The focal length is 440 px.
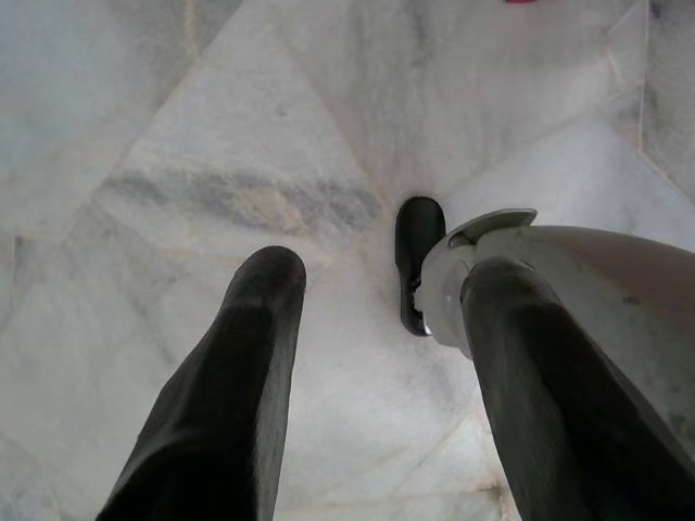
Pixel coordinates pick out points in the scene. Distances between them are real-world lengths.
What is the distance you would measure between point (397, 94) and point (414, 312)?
298 mm

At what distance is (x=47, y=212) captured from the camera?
0.628 meters

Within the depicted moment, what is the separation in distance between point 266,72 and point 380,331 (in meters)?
0.395

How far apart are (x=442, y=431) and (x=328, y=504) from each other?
21.0cm

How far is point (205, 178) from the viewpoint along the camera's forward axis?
61.8cm

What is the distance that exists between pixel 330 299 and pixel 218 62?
36.0cm

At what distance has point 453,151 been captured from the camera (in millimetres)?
609

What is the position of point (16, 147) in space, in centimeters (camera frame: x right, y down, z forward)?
(-47.0, -15.6, 61.4)

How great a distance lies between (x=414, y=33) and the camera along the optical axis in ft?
1.927

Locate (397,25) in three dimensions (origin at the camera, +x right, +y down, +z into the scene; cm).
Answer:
(6.1, -31.1, 58.7)

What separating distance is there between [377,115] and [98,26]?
0.394 m

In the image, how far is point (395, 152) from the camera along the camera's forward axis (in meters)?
0.610

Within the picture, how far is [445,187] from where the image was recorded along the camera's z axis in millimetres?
616

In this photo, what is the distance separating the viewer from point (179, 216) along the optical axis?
2.055 ft

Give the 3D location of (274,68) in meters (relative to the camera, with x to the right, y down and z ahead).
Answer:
(-0.106, -0.257, 0.597)

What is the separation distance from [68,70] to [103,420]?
51.1cm

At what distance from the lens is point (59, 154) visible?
616 millimetres

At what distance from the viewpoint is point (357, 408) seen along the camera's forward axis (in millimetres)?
656
